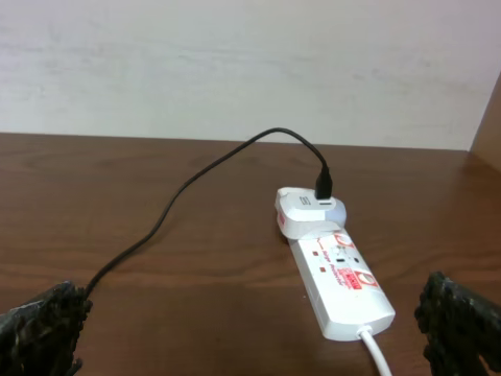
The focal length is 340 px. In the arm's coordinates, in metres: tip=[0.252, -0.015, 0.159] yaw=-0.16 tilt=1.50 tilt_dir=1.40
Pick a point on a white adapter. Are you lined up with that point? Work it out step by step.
White adapter: at (307, 209)
Where the gripper would land, going straight down: below the picture
Error right in the picture ≈ 0.074 m
Error up in the picture ≈ 0.227 m
Picture right, in the arm's axes = (cos(yaw), sin(yaw)) = (cos(-0.16), sin(-0.16)) = (0.987, -0.159)
Picture up, in the arm's axes = (-sin(yaw), cos(yaw)) = (0.159, 0.987)
Move = error right · picture right + error up · picture up = 0.074 · (0.987, -0.159) + 0.227 · (0.159, 0.987) = (0.109, 0.212) m
Target = tip + move = (0.252, -0.015) + (0.109, 0.212) = (0.361, 0.197) m
Length of the move = √(0.109² + 0.212²) = 0.238 m
Lined up (within 0.02 m)? 0.238 ≥ 0.02, so no
